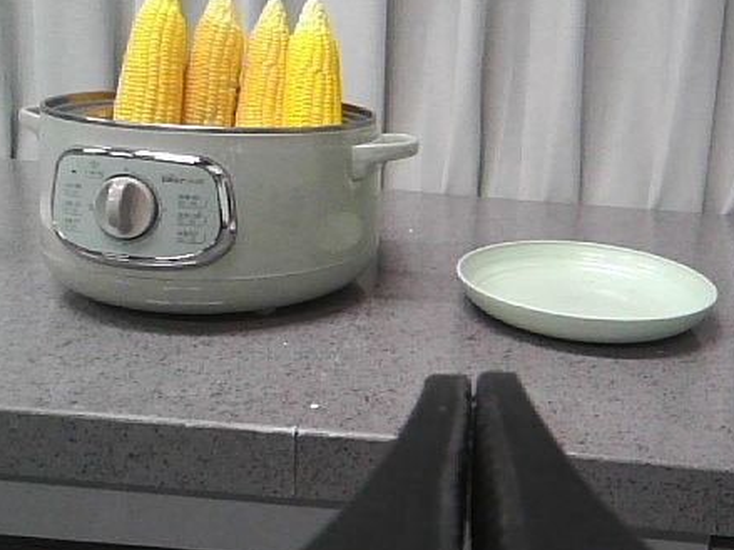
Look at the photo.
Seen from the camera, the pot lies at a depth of 522 mm.
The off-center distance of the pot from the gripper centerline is 188 mm left.
